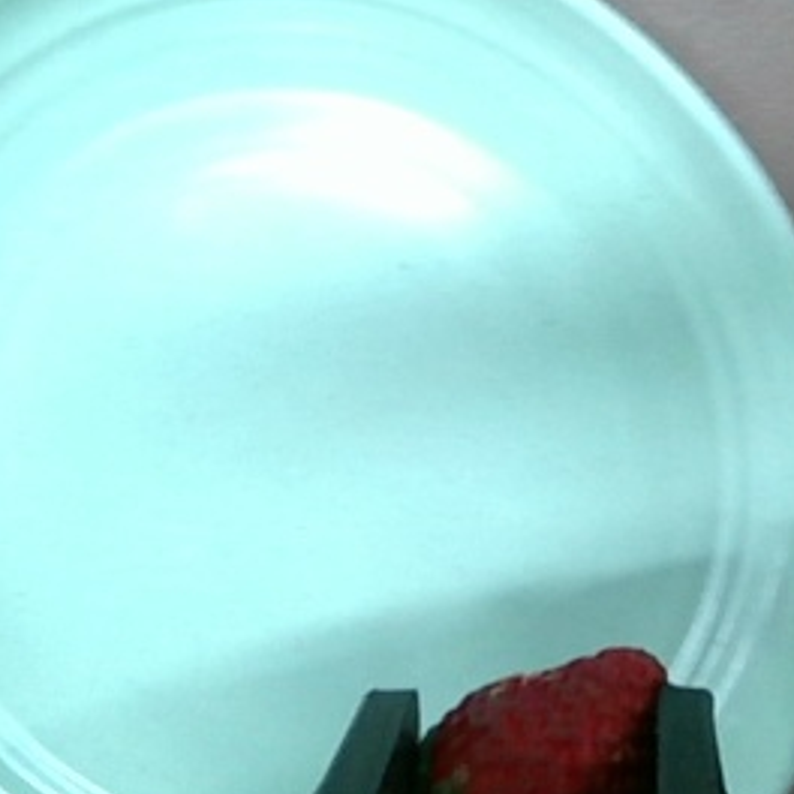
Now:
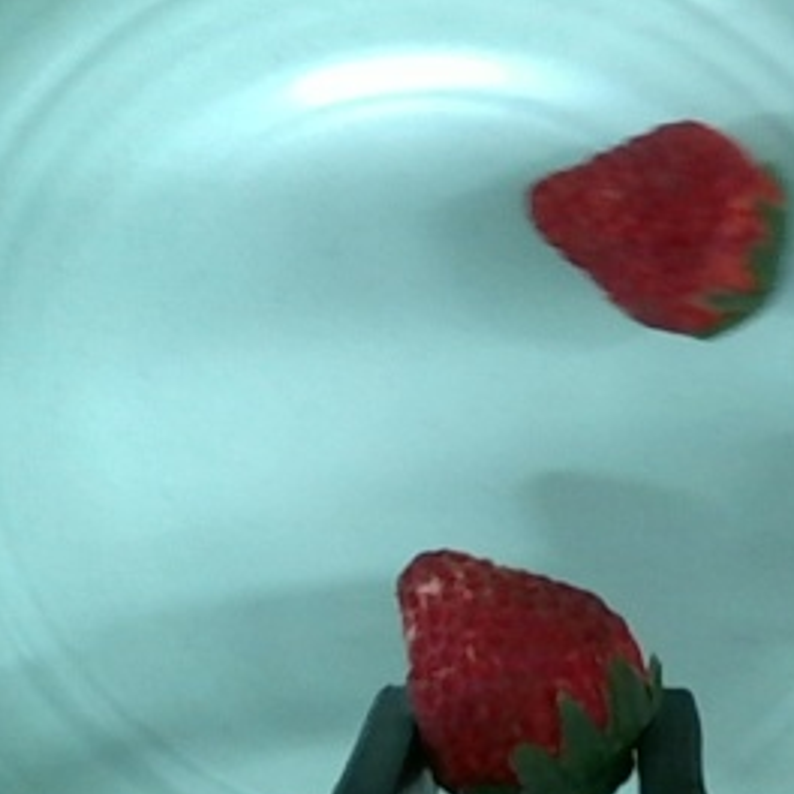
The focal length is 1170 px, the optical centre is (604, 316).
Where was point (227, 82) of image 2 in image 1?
[49, 154]
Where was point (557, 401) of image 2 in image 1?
[389, 411]
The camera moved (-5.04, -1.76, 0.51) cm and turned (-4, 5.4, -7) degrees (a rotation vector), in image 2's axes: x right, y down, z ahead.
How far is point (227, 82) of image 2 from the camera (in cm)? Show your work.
Match in image 1: (49, 154)
Lens distortion: small
With the camera's turn undone = (49, 154) rotated by (4, -5.4, 7) degrees = (-71, -19)
Disparity in x = -71 - 227 = -298 px
Pixels from centre = -71 - 604 = -675 px
Depth = (focal length * move right - pixels from centre * move ahead) / disparity = (1170 * (-5.04) - (-675) * 0.51) / (-298) = (-5896.8 - (-344.25)) / (-298) = -5552.55 / (-298) = 18.6 cm
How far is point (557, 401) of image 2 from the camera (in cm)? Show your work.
Match in image 1: (389, 411)
Lens distortion: small
With the camera's turn undone = (389, 411) rotated by (4, -5.4, 7) degrees = (268, 296)
Disparity in x = 268 - 557 = -289 px
Pixels from centre = 268 - 604 = -336 px
Depth = (focal length * move right - pixels from centre * move ahead) / disparity = (1170 * (-5.04) - (-336) * 0.51) / (-289) = (-5896.8 - (-171.36)) / (-289) = -5725.44 / (-289) = 19.8 cm
